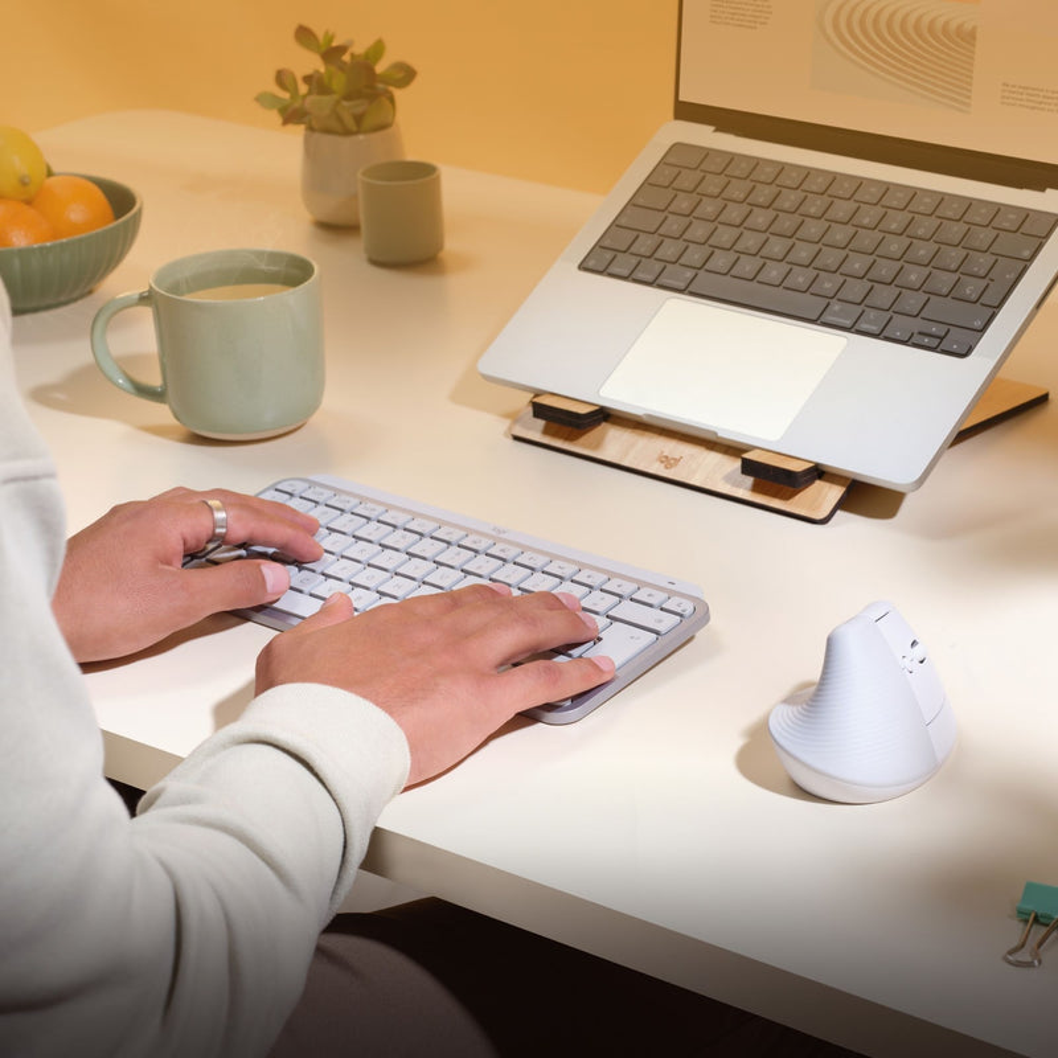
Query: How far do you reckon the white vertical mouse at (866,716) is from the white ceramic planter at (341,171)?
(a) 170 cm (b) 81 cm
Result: b
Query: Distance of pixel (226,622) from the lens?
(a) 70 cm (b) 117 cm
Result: b
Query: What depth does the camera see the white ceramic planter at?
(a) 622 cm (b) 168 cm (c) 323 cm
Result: b
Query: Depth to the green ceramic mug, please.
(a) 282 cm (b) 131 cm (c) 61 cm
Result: b
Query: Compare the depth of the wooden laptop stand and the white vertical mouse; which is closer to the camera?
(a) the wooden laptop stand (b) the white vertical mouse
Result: b
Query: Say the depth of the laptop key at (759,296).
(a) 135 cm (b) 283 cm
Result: a
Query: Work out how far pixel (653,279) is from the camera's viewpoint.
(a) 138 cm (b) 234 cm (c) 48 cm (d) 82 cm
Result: a
